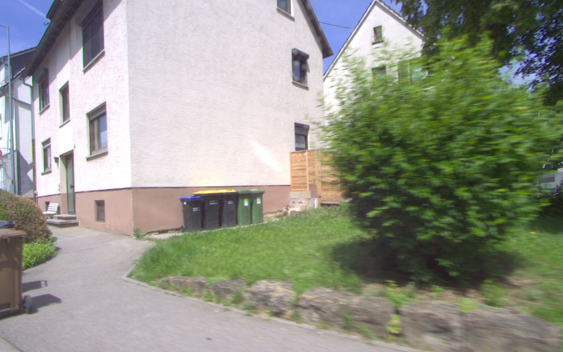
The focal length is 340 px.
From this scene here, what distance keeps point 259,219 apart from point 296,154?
3.40m

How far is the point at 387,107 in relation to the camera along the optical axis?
11.7 ft

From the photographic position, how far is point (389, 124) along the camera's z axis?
362cm

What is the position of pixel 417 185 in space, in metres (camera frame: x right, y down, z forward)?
(1.35, 0.09, 3.37)

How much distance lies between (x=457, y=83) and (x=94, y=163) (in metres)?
10.6

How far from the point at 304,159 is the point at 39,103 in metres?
13.7

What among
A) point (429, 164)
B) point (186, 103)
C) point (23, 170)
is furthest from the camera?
point (23, 170)

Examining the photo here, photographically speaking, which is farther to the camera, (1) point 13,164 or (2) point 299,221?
(1) point 13,164

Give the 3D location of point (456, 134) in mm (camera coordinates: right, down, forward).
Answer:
(1764, -404, 3420)

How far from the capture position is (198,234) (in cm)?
805

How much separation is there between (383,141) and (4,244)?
4232 mm

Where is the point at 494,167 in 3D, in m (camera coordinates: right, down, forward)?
(2.04, -0.08, 3.23)

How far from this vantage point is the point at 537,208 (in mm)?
3433

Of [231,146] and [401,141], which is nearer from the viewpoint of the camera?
[401,141]

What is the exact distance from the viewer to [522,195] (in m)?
3.13

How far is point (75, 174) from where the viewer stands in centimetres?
1349

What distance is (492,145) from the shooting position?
3351 mm

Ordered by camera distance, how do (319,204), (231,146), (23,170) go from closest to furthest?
(231,146)
(319,204)
(23,170)

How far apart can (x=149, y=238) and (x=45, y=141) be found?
11.7 meters

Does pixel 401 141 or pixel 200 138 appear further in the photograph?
pixel 200 138

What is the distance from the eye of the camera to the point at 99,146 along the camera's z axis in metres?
11.1

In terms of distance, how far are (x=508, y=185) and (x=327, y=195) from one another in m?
8.98

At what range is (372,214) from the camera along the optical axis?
378cm
